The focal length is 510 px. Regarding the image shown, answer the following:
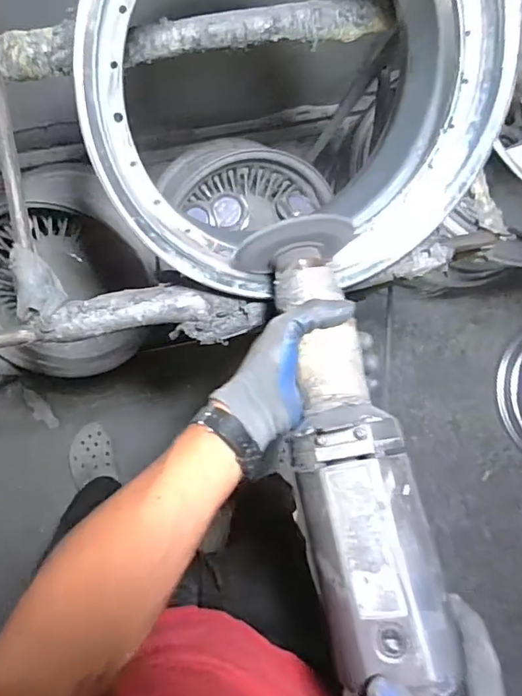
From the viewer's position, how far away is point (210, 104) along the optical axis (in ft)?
4.088

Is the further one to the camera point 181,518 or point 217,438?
point 217,438

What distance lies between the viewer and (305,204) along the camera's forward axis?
3.306 feet

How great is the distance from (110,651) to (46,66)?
22.81 inches

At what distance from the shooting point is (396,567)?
0.403 m

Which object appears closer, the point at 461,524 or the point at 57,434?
the point at 57,434

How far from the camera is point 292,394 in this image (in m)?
0.474

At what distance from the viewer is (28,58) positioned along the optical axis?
0.531m

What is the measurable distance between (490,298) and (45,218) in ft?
3.682

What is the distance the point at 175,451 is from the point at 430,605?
0.214 meters

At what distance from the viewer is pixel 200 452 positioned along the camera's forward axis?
41.9cm

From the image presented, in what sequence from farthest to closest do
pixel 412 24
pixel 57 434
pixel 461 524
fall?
1. pixel 461 524
2. pixel 57 434
3. pixel 412 24

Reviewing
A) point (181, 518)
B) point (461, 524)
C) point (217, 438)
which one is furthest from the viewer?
point (461, 524)

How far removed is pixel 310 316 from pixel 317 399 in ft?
0.241

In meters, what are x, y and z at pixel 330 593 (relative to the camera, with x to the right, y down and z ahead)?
(0.048, 0.182, 0.417)

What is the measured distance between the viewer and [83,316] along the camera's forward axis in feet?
1.758

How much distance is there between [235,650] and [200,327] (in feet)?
0.993

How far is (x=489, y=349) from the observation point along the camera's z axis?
1.423m

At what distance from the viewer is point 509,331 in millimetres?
1442

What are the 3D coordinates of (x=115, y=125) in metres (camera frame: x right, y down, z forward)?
(-0.141, -0.214, 0.458)

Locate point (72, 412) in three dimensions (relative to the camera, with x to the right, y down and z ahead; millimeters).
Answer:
(-464, 153, 1214)

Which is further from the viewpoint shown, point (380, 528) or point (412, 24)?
point (412, 24)

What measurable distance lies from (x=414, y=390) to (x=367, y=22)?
0.939 meters
